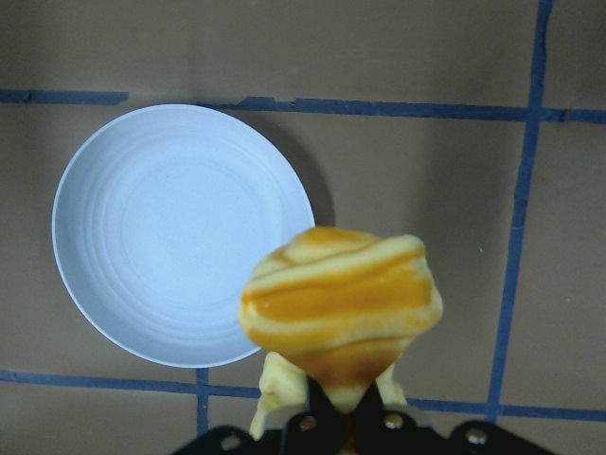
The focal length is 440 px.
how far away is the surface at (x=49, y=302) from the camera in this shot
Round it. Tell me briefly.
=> Somewhere near 15 inches.
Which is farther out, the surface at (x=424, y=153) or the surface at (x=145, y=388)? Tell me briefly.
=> It's the surface at (x=145, y=388).
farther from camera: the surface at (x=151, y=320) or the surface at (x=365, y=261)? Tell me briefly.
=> The surface at (x=151, y=320) is more distant.
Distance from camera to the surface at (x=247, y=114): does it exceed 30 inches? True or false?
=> False.
